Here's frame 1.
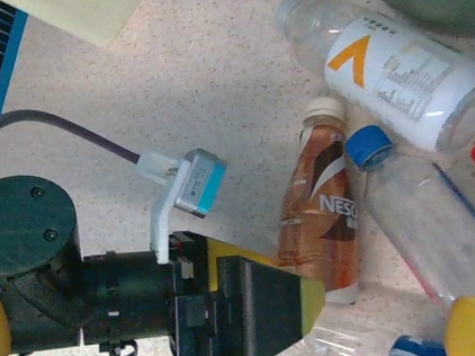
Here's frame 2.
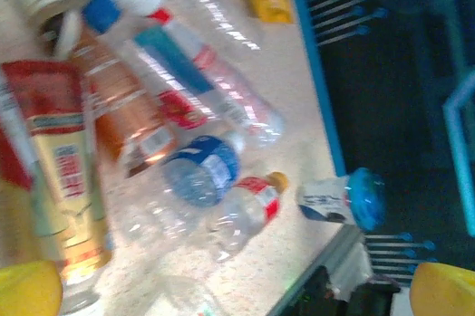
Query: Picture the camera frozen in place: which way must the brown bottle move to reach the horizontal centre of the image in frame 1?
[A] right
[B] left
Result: [B] left
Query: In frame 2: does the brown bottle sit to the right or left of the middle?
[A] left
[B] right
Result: [A] left
